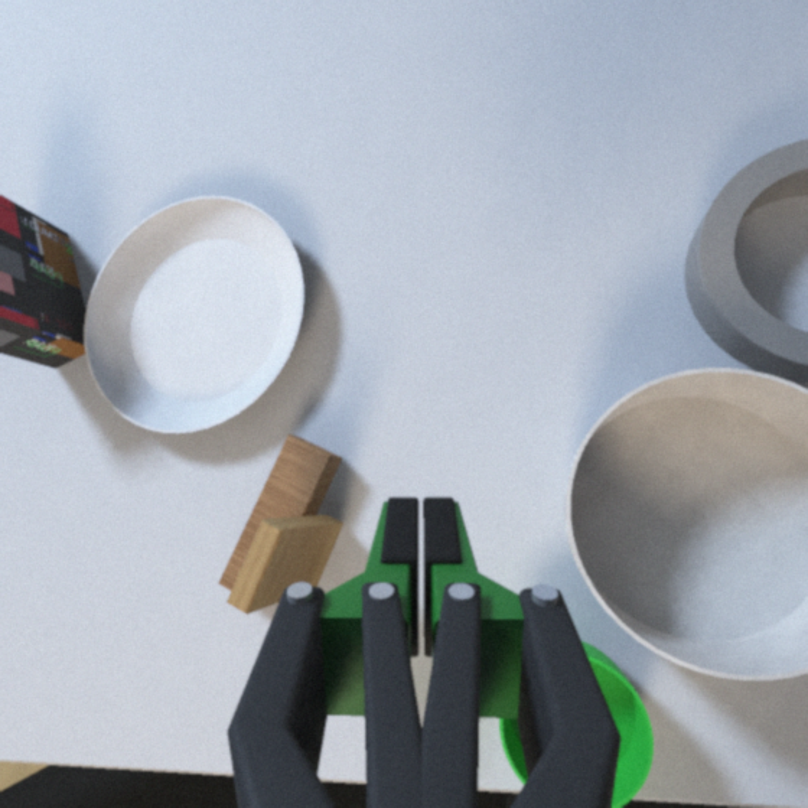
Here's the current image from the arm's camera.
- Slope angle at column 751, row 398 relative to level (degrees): 88°
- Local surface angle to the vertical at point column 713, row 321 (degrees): 0°
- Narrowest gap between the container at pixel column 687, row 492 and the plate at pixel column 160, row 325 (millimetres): 149 mm
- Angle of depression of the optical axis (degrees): 73°
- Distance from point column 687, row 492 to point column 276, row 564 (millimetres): 176 mm
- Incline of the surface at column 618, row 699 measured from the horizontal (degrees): 0°
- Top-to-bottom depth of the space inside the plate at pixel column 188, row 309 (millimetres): 14 mm
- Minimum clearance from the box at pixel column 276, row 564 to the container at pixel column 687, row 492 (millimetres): 106 mm
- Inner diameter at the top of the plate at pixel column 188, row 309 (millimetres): 136 mm
